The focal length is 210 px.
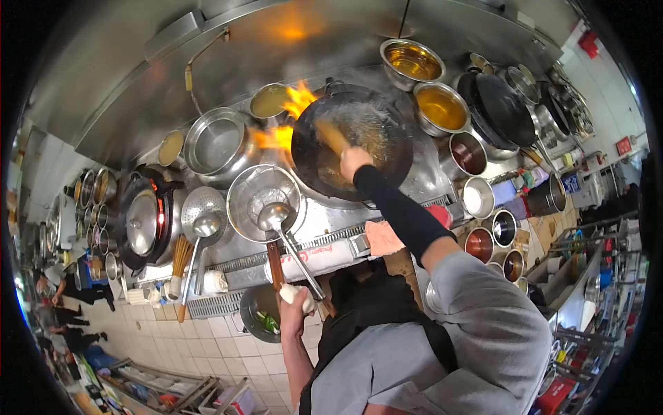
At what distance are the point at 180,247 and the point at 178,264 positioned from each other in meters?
0.080

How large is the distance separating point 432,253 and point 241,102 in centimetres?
110.4

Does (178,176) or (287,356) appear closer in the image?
(287,356)

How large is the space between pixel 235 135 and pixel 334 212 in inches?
22.27

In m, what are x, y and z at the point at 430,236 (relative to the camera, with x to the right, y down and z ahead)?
(0.215, 0.063, 0.425)

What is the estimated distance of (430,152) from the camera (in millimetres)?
854

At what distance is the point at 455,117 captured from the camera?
0.743 m

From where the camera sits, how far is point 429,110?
0.804 metres

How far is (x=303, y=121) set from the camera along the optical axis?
2.457 feet

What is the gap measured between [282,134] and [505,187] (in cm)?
102.8

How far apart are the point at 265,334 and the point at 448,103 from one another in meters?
1.356

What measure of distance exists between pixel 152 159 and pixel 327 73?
3.629ft

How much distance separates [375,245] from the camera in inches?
28.94

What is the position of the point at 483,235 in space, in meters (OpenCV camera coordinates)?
(0.632, 0.118, 0.713)

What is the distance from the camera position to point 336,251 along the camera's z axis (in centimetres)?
70.9

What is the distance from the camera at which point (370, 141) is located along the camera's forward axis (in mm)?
797

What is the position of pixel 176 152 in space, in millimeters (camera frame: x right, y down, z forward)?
(-785, -278, 840)

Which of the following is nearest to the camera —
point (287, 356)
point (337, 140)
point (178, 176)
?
point (287, 356)

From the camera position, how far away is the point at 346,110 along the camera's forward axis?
795mm

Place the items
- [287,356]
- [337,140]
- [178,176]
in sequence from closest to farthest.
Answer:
[287,356], [337,140], [178,176]

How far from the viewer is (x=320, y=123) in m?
0.775

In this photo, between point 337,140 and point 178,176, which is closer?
point 337,140
